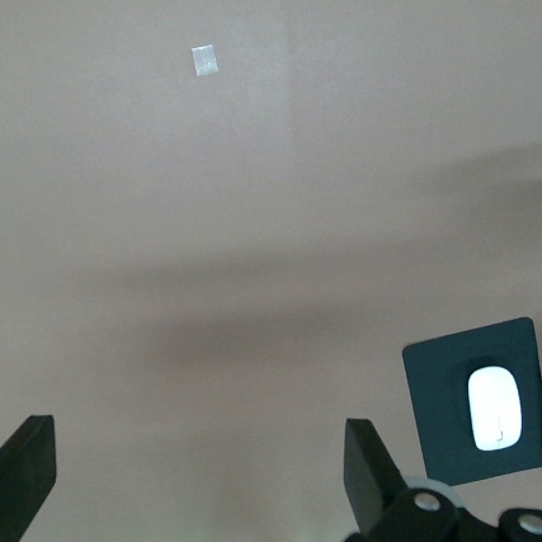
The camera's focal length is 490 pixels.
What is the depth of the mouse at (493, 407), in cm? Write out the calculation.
Actual size ≈ 6.1 cm
Edges: (469, 411), (520, 404)
Size in the image = √((520 − 469)² + (411 − 404)²) = 51 px
Distance = focal length × actual size / size in the image = 490 × 6.1 / 51 = 58.6 cm
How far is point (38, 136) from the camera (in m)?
0.562
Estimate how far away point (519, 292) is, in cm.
58.5
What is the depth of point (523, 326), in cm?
59.2
